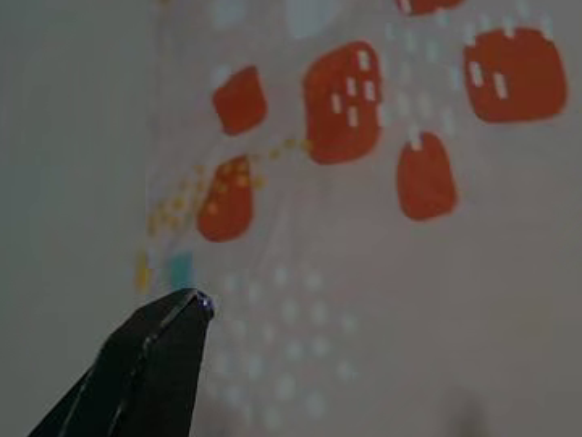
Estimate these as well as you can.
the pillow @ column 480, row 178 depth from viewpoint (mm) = 213
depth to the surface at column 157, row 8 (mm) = 347
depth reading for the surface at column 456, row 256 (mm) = 209
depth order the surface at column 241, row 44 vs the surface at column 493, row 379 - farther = surface at column 241, row 44
